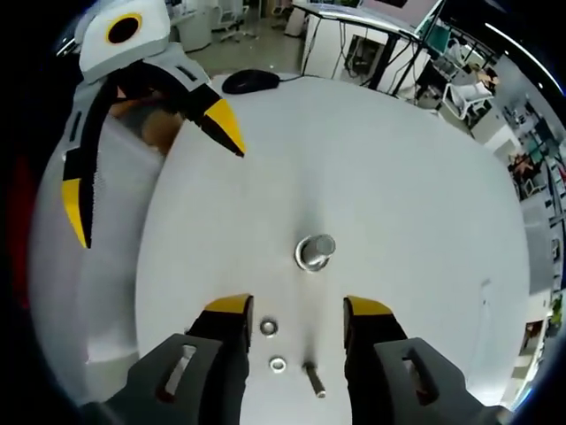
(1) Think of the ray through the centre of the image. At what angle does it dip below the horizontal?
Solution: 69°
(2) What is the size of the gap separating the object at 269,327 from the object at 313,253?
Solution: 6.3 centimetres
